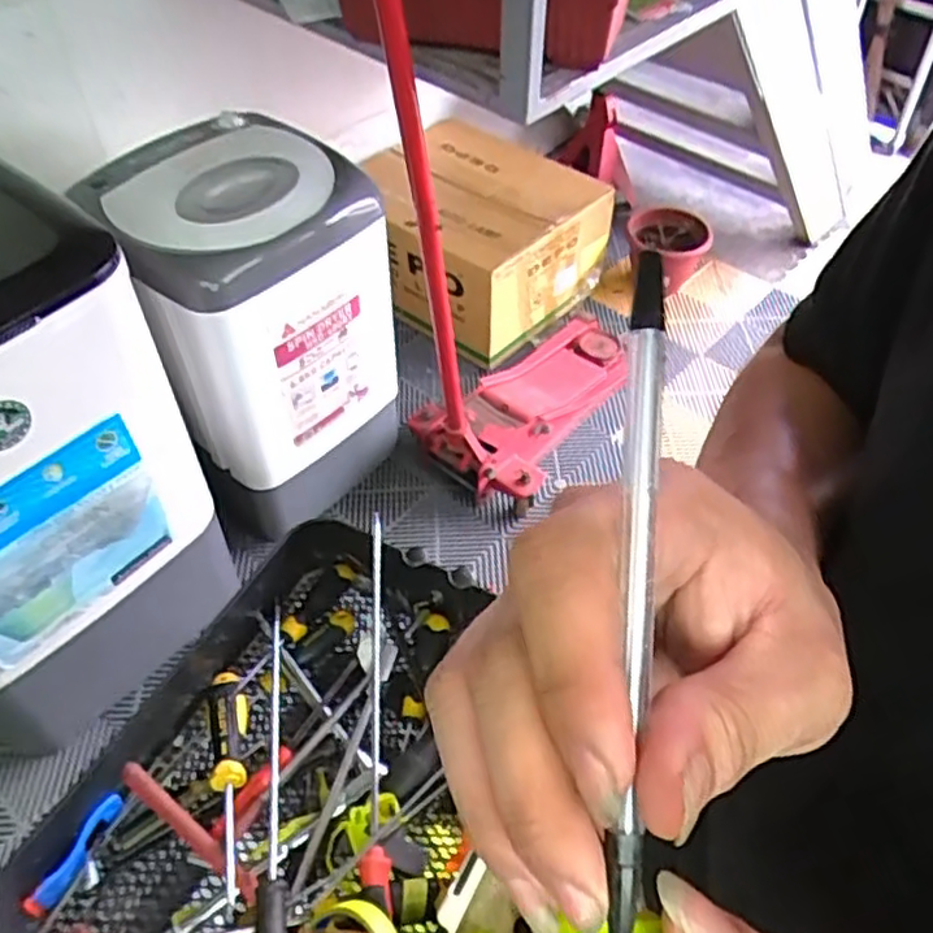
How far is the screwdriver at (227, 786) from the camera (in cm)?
68.1
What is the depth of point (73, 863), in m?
0.642
